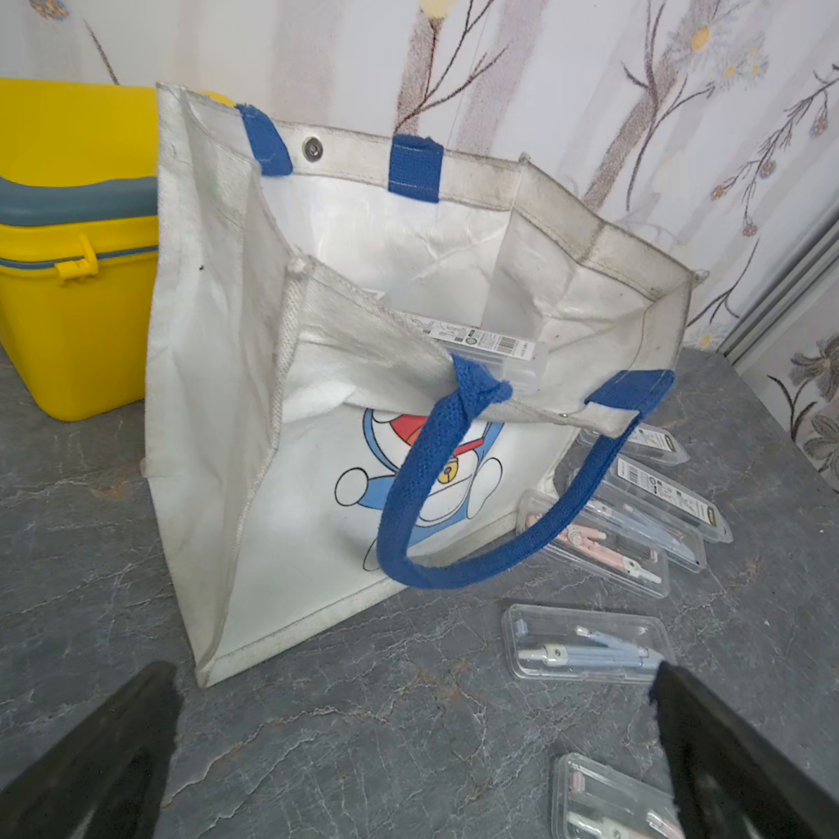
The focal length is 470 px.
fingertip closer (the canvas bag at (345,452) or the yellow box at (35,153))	The canvas bag.
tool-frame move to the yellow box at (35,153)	Left: 20.6 cm, up: 9.2 cm, forward: 22.6 cm.
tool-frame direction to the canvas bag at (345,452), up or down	Down.
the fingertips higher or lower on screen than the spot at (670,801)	Higher.
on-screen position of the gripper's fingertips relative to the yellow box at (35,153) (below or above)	Below.
